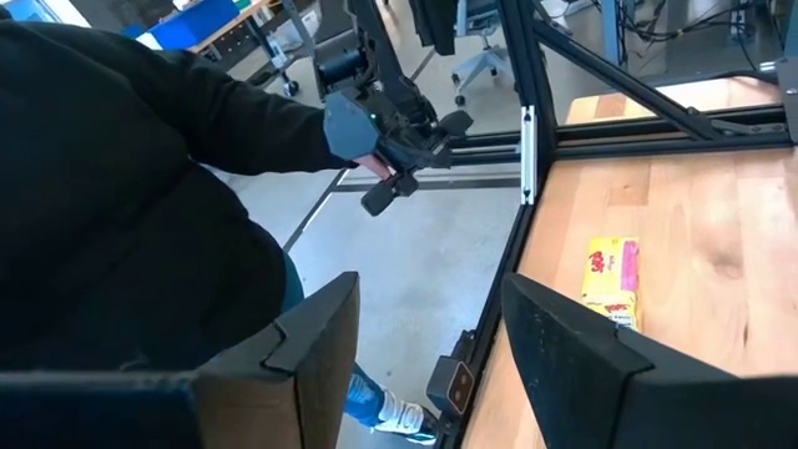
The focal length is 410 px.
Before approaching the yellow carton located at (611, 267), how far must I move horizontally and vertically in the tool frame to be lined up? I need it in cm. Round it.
Shift 18 cm to the right and 10 cm down.
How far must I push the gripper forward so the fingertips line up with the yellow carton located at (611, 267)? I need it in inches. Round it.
9 in.
